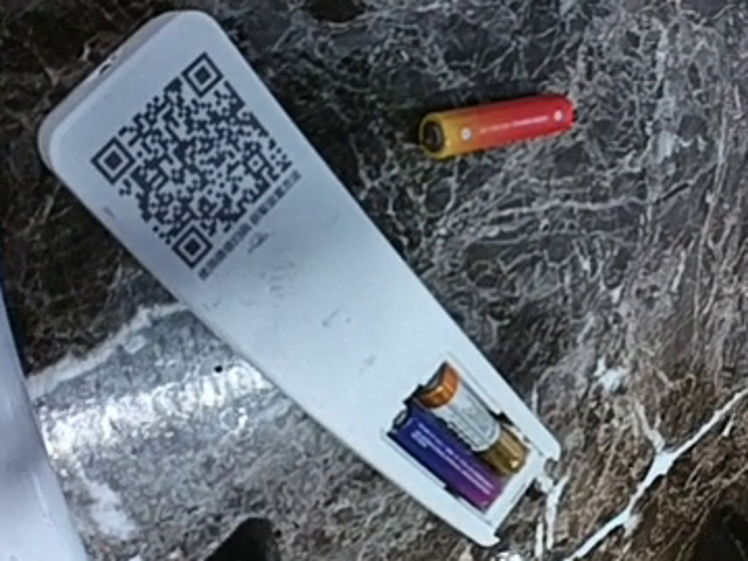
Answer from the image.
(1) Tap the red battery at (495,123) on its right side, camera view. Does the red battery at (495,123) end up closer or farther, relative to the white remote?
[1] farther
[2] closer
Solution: [2]
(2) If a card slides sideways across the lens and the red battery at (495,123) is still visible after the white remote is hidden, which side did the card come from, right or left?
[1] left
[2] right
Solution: [1]
